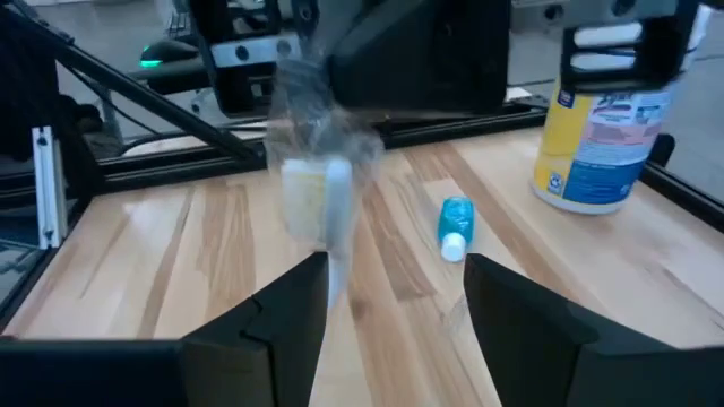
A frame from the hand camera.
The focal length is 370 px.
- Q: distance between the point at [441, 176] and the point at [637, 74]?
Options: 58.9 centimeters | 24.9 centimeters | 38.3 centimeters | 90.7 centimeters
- 38.3 centimeters
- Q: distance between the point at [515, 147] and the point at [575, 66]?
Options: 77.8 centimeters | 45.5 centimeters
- 45.5 centimeters
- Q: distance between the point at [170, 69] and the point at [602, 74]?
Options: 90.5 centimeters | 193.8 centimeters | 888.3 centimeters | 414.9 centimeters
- 90.5 centimeters
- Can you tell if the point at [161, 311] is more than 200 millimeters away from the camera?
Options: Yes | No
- Yes
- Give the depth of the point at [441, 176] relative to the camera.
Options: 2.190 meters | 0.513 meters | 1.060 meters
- 0.513 meters
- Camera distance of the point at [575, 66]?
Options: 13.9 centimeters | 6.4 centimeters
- 13.9 centimeters
